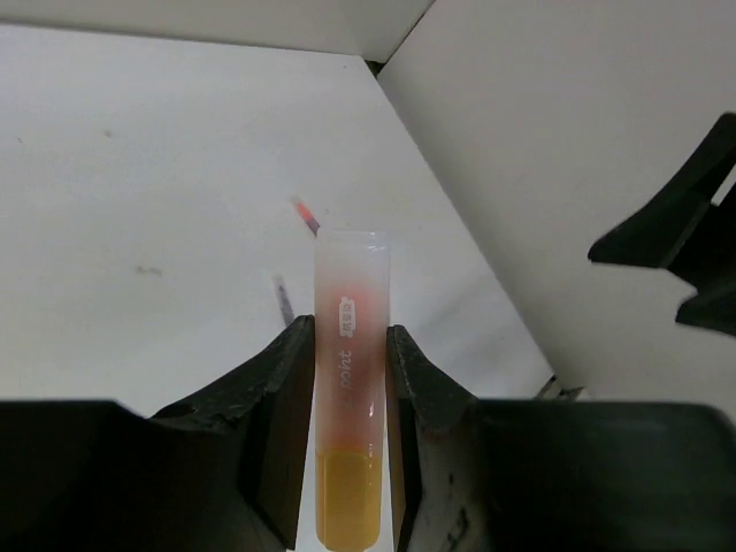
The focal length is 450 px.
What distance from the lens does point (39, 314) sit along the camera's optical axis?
1.250 feet

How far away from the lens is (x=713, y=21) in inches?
22.10

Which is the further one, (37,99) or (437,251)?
(437,251)

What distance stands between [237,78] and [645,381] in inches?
31.56

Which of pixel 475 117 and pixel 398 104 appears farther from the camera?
pixel 398 104

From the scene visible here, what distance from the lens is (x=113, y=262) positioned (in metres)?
0.435

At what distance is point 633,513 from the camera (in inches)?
1.15

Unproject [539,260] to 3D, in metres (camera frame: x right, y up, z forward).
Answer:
(0.309, 0.036, 0.810)

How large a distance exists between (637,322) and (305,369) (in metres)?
0.762

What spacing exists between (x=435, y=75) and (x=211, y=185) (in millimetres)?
509

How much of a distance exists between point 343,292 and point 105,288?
1.205 ft

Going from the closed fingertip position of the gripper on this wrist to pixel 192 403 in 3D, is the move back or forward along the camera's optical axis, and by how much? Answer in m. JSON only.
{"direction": "back", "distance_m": 0.069}

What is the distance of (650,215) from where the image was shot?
0.268 metres

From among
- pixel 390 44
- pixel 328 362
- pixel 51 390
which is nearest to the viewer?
pixel 328 362

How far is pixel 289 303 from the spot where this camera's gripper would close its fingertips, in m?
0.394

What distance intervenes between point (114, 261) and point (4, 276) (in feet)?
0.282

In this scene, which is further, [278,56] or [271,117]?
[278,56]

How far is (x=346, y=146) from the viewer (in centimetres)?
72.3

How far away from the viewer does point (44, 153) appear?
0.441 metres

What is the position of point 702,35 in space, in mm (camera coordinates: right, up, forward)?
(427, 314, 572)

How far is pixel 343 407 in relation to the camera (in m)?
0.149

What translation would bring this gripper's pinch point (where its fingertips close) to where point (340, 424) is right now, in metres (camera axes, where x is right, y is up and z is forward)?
(-0.003, -0.031, 0.001)

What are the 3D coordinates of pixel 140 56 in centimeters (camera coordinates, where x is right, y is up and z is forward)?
(-28.5, 28.0, 56.0)

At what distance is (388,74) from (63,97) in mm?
604

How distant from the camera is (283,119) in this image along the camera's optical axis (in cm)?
66.5

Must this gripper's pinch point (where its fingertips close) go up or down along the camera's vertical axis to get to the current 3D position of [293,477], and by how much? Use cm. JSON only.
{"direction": "down", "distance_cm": 3.0}

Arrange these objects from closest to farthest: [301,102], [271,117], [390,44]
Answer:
[271,117] → [301,102] → [390,44]
